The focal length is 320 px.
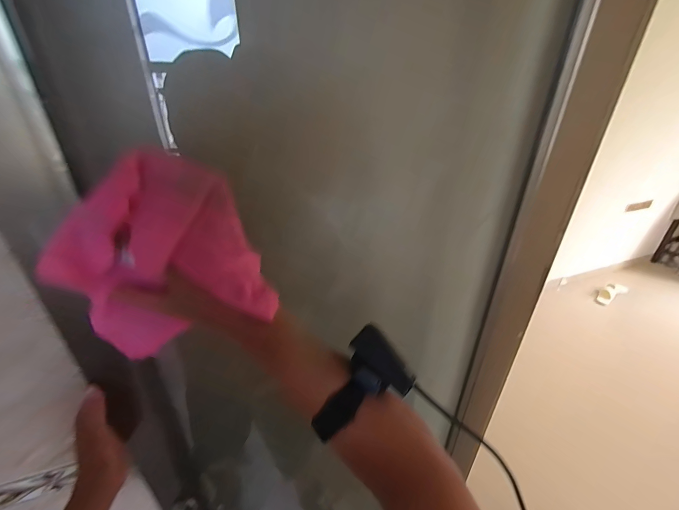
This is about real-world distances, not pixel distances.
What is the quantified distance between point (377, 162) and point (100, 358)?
2.639 feet

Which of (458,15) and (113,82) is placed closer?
(113,82)

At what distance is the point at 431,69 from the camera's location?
0.863m

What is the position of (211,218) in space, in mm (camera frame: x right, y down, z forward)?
(-121, -35, 303)

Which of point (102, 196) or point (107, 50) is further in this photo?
point (107, 50)

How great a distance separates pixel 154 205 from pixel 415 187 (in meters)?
0.827

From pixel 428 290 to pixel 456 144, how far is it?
17.62 inches

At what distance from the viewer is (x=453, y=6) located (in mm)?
781

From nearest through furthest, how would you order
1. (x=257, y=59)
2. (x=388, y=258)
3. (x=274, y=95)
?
(x=257, y=59)
(x=274, y=95)
(x=388, y=258)

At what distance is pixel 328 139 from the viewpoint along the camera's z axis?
87.1cm

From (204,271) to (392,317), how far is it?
816 millimetres

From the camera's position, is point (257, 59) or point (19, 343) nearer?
point (19, 343)

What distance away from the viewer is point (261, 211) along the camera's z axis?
85.7 cm

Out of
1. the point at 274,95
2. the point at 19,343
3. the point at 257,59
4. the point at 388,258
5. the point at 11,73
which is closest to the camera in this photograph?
the point at 11,73

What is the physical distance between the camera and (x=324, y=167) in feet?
2.971

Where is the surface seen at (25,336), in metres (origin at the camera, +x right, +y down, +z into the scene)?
(-0.418, 0.109, 0.427)

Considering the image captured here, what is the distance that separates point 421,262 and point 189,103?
0.772 m

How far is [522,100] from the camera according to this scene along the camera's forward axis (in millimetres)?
373

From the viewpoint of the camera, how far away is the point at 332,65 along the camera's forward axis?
30.48 inches

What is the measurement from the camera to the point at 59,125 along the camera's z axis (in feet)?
0.952

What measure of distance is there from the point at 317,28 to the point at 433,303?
2.640ft

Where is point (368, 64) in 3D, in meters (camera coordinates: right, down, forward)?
(0.073, -0.488, 0.822)

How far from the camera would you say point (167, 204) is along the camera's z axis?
0.290 meters
